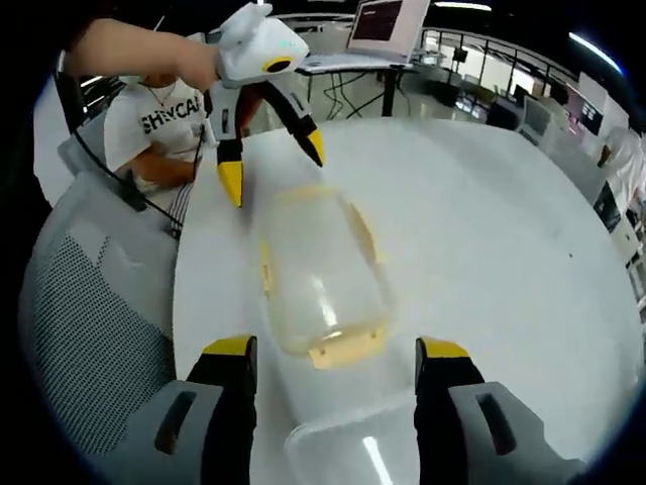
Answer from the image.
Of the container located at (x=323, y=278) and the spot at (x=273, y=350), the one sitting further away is the container located at (x=323, y=278).
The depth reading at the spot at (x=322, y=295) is 7in.
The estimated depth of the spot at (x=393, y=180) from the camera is 12in.
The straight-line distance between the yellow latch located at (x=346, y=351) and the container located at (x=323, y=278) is 3in.
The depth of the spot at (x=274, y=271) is 8in.
